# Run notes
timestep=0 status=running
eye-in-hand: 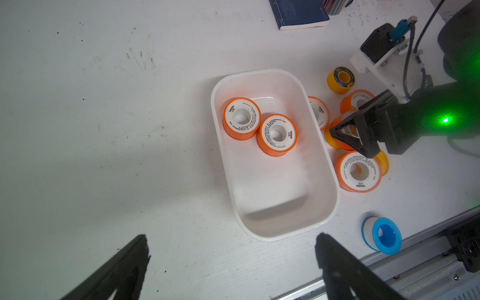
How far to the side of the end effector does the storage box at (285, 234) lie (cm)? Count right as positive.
+6.5
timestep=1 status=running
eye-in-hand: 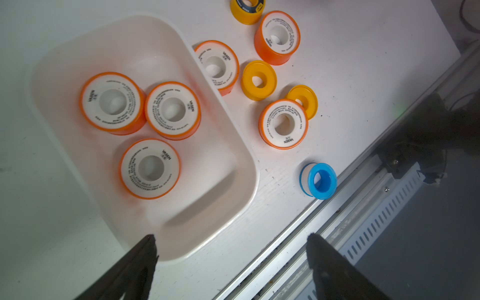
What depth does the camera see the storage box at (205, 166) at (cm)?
24.9
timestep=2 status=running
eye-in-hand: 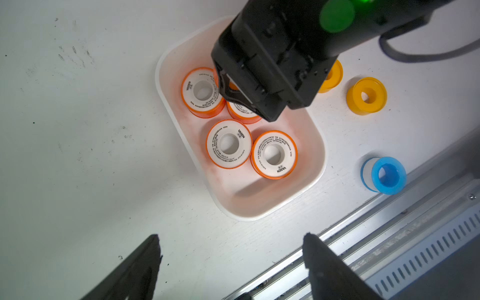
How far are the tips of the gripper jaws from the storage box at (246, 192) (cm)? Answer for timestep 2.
17.9
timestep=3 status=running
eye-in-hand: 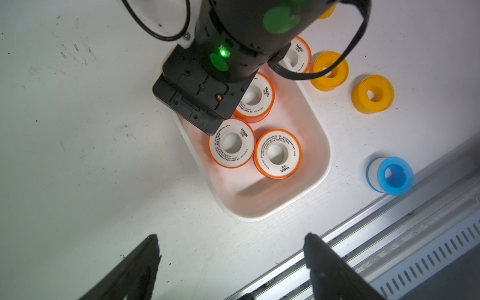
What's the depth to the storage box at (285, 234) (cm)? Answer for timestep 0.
22.6
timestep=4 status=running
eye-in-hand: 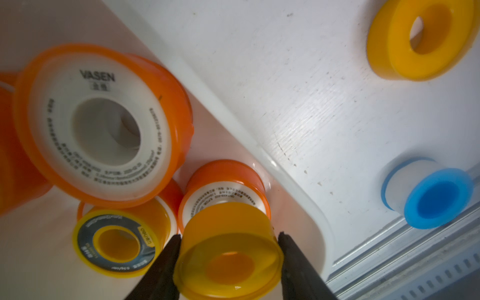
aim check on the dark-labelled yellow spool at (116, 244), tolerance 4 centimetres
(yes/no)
No
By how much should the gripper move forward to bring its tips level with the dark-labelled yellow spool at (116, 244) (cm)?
1.2
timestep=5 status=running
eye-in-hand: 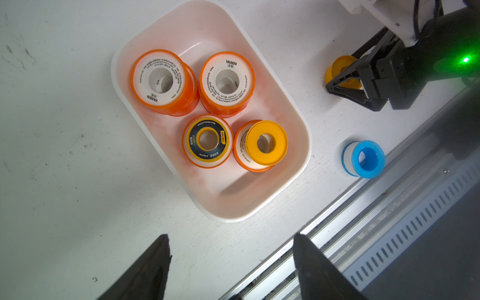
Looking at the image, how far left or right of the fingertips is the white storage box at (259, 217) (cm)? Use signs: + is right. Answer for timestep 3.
+2.6
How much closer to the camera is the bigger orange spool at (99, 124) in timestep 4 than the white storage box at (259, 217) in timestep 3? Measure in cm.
11.7
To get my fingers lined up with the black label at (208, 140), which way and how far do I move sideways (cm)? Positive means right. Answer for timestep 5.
-4.1
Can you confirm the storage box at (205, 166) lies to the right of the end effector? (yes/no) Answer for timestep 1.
No
